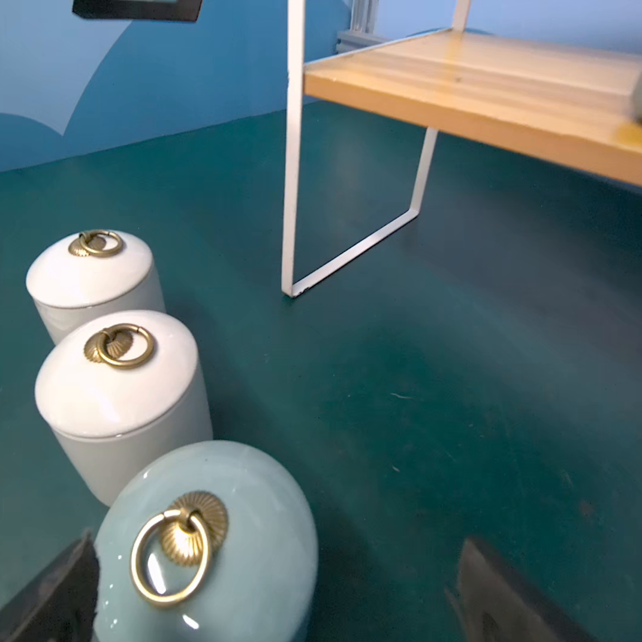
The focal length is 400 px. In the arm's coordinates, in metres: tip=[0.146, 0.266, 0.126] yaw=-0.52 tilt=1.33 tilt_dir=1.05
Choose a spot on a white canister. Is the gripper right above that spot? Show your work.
White canister: pixel (121, 397)
Spot straight below the gripper: (271, 623)
Offset right in the picture: about -0.066 m
Offset up in the picture: about 0.079 m
Picture right, in the arm's axes = (cos(yaw), sin(yaw)) = (cos(-0.52), sin(-0.52)) = (0.868, -0.497)
Picture up, in the arm's axes = (-sin(yaw), cos(yaw)) = (0.497, 0.868)
Move = offset right * picture right + offset up * picture up = -0.066 * (0.868, -0.497) + 0.079 * (0.497, 0.868) = (-0.018, 0.101) m
New position = tip + move = (0.146, 0.266) + (-0.018, 0.101) = (0.128, 0.367) m
Distance to move = sqrt((-0.018)^2 + 0.101^2) = 0.103 m
Lined up (within 0.02 m)? 0.103 >= 0.02, so no
